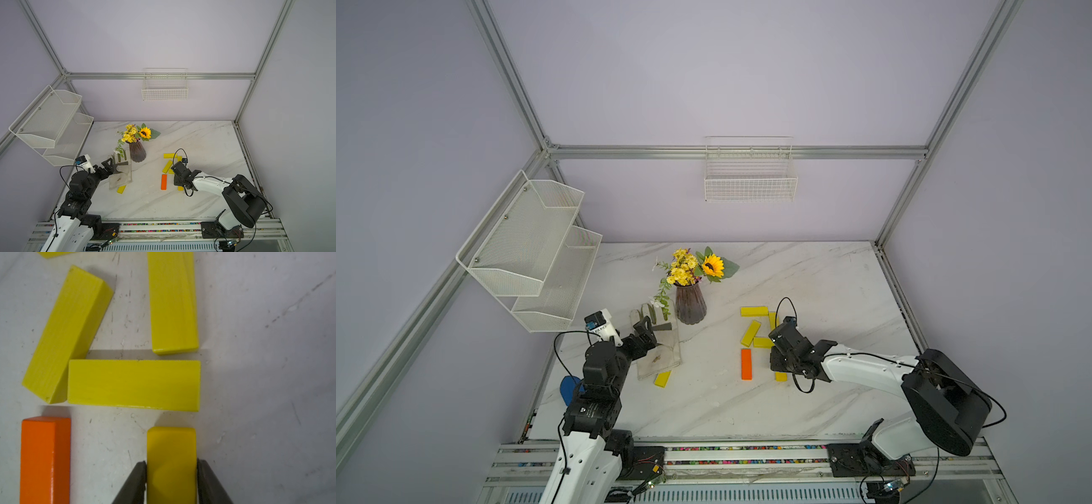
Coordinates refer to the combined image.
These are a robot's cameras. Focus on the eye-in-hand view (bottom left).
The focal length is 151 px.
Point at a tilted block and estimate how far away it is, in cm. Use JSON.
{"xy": [66, 333], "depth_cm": 10.6}
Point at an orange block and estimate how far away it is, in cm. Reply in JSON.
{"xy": [45, 468], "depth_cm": 10.7}
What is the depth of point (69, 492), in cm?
11.8
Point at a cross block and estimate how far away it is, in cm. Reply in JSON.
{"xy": [133, 385], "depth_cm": 9.7}
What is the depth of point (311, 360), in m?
0.091
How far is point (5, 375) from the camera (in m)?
0.130
